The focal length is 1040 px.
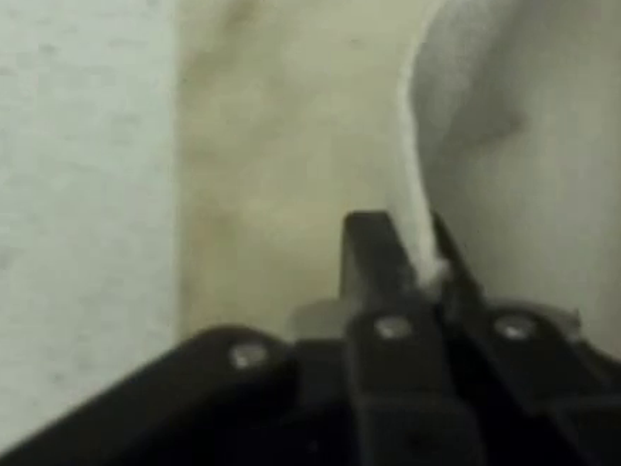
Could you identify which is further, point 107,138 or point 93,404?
point 107,138

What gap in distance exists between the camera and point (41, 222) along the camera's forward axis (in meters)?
0.27

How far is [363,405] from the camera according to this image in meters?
0.11

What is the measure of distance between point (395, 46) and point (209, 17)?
0.147 ft

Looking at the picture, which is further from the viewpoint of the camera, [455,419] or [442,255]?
[442,255]

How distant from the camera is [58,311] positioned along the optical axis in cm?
26.9

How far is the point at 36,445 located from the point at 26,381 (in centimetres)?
17.8

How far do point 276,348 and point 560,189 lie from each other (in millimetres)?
92

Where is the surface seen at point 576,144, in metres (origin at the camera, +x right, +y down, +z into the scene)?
(0.049, -0.017, 0.199)

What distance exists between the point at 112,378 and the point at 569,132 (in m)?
0.13

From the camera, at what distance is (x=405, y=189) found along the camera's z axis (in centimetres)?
16.3

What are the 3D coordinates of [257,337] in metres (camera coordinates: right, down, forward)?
(-0.006, 0.012, 0.125)

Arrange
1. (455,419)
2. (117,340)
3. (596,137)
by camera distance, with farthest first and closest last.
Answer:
1. (117,340)
2. (596,137)
3. (455,419)

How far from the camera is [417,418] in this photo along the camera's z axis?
0.10 meters

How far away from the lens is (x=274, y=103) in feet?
0.79

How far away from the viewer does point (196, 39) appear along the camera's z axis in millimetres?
245

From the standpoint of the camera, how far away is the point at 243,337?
12.4 centimetres

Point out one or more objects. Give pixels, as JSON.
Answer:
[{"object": "hem", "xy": [441, 37]}]
